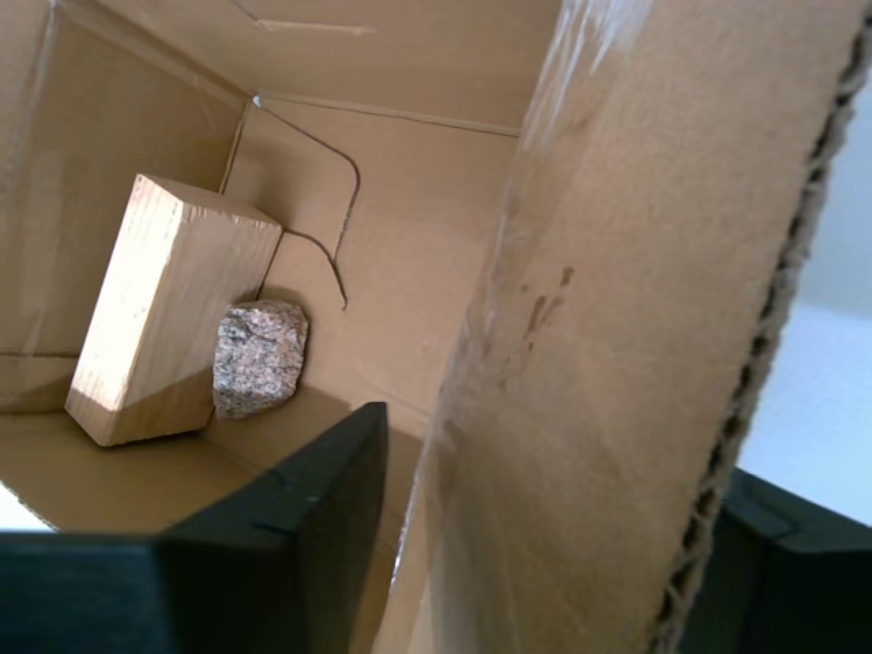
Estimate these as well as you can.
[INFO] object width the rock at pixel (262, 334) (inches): 1.6
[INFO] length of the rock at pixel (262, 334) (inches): 2.3
